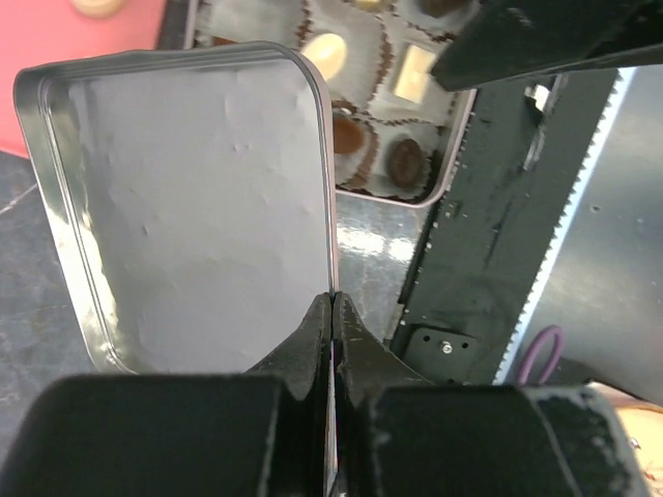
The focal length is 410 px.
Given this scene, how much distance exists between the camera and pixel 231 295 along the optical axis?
0.592ft

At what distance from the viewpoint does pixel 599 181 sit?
0.362 metres

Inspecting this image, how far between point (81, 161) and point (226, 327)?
10.1 centimetres

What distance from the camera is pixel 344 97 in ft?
0.937

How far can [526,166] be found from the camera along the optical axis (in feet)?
1.136

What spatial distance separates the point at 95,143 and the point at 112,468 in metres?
0.186

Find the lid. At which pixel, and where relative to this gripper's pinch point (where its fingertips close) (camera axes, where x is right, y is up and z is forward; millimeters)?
[197,207], offset (-58, 37, 24)

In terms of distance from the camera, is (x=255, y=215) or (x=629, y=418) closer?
(x=255, y=215)

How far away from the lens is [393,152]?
1.005 ft

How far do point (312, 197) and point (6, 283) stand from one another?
0.300m

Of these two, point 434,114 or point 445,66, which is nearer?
point 445,66

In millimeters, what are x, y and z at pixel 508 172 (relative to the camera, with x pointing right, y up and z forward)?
(146, 67, 346)

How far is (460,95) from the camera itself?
28.7 cm

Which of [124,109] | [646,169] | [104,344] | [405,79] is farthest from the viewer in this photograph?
[646,169]

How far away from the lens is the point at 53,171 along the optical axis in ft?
0.601

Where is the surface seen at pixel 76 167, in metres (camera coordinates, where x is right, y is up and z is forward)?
(-0.120, 0.038, 0.184)

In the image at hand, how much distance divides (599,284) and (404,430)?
1.451ft

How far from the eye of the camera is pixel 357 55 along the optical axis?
0.921 feet
